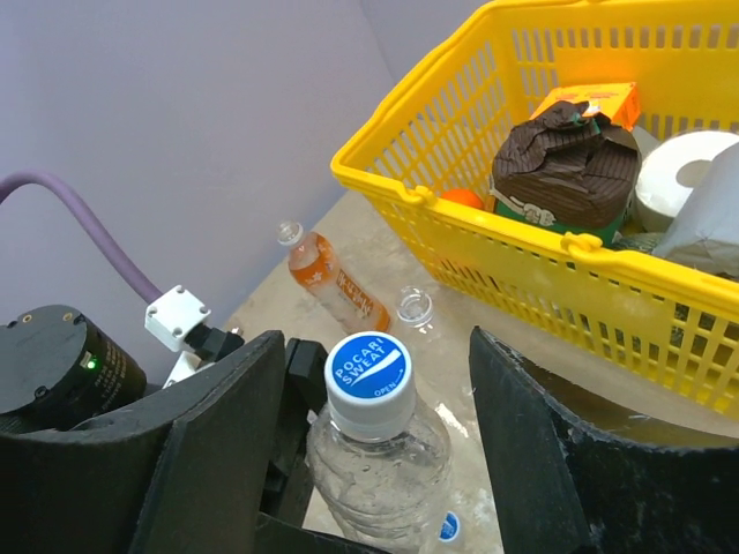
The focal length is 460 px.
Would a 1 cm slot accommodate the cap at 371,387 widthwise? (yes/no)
no
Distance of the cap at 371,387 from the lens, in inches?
6 in
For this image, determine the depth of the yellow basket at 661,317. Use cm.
33 cm
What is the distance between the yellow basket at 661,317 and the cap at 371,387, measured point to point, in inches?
11 in
